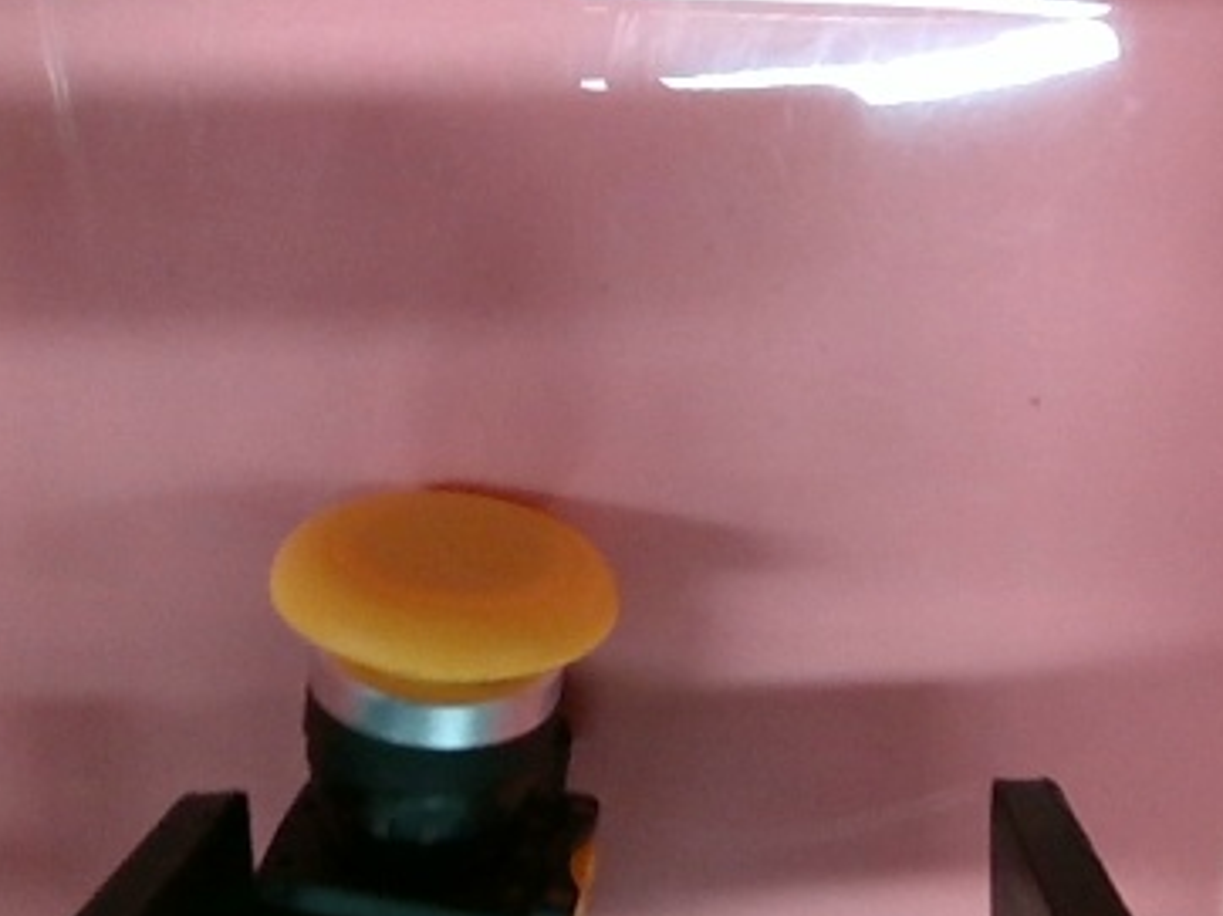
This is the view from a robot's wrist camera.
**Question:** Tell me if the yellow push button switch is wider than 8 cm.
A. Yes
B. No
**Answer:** B. No

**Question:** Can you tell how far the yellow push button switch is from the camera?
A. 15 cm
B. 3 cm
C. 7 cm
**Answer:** A. 15 cm

